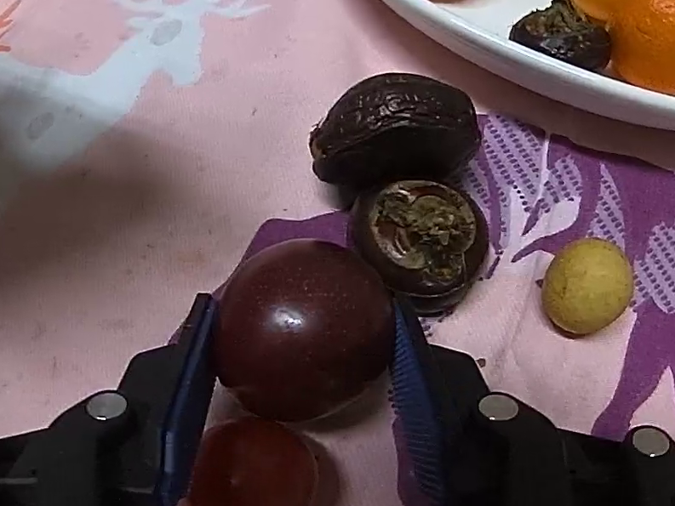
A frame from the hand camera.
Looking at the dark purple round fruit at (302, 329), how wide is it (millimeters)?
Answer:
about 38 mm
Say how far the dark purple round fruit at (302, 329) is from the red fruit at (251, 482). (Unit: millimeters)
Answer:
about 34 mm
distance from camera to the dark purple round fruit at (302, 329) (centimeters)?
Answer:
about 10.0 cm
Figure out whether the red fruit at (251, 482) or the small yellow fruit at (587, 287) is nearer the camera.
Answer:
the red fruit
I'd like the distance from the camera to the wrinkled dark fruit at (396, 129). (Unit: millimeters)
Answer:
about 129 mm
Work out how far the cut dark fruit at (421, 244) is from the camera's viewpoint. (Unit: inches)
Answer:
about 5.0 in
